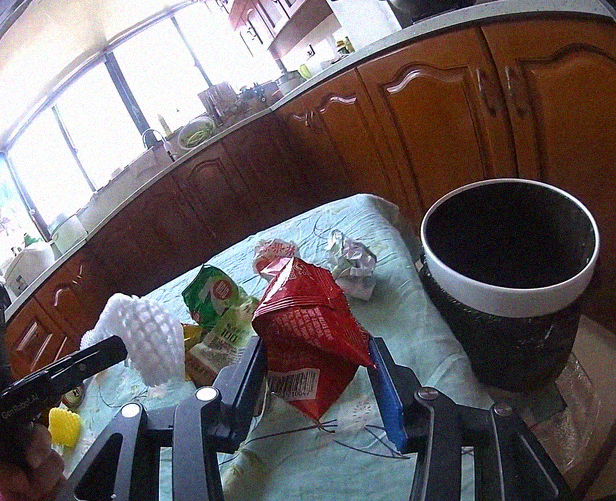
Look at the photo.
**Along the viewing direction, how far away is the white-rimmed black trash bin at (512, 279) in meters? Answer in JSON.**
{"result_m": 0.279}

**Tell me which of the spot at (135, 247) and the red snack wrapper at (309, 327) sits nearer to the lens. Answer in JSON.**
{"result": "red snack wrapper at (309, 327)"}

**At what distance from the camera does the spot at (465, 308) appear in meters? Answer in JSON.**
{"result_m": 0.192}

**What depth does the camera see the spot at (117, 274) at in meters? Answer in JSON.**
{"result_m": 1.377}

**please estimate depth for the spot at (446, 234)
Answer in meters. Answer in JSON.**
{"result_m": 0.284}

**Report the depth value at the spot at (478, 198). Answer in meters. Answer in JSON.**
{"result_m": 0.285}

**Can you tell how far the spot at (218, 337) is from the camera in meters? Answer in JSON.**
{"result_m": 0.274}

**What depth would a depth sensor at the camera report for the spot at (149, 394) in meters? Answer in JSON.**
{"result_m": 0.278}

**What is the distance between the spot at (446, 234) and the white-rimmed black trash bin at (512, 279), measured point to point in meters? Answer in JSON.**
{"result_m": 0.124}

